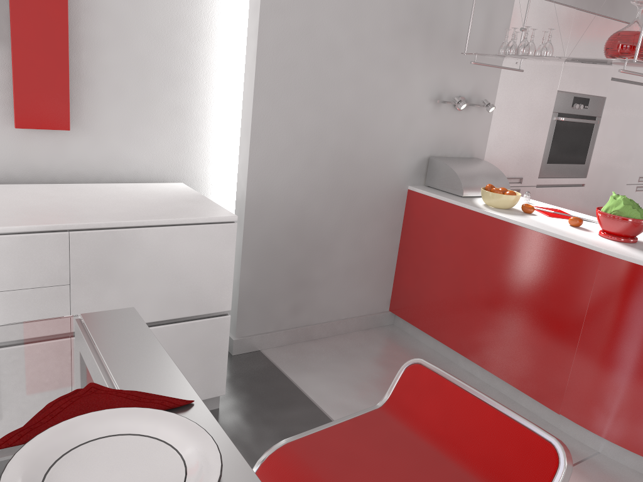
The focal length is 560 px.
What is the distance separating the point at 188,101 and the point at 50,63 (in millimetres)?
606

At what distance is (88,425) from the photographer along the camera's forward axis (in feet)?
2.10

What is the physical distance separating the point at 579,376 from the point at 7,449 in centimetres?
236

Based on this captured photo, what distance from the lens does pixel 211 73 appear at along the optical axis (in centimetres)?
262

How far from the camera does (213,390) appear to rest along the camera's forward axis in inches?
91.3

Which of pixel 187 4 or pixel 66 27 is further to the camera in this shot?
pixel 187 4

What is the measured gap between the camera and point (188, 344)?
219cm

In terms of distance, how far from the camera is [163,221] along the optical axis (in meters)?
1.98

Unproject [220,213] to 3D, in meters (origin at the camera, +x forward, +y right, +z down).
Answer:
(2.16, -0.39, -0.11)

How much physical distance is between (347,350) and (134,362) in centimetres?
235

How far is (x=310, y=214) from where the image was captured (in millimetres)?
2912

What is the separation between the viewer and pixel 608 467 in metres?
2.33

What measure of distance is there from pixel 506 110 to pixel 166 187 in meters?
2.19

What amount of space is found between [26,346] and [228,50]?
2097 mm

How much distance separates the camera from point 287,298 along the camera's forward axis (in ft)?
9.82

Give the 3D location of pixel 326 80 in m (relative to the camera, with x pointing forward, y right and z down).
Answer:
(2.72, 0.02, -0.79)

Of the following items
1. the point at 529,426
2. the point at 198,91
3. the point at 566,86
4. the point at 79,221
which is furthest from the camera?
the point at 566,86

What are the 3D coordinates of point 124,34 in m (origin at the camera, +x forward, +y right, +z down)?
(2.36, -0.83, -0.88)

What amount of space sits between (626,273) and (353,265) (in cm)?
141

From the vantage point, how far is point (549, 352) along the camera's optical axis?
2.53m

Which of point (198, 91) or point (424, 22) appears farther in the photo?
point (424, 22)

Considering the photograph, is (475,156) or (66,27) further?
(475,156)

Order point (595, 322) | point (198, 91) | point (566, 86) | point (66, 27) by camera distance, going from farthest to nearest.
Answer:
point (566, 86) > point (198, 91) > point (595, 322) > point (66, 27)
